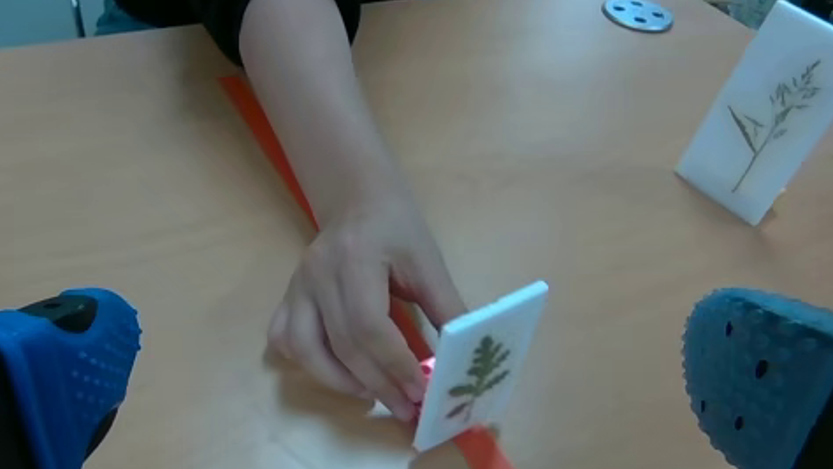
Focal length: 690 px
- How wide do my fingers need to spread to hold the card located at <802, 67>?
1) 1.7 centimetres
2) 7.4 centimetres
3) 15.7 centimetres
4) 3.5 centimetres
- 2
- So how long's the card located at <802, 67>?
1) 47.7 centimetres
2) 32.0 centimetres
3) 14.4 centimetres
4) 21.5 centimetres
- 3
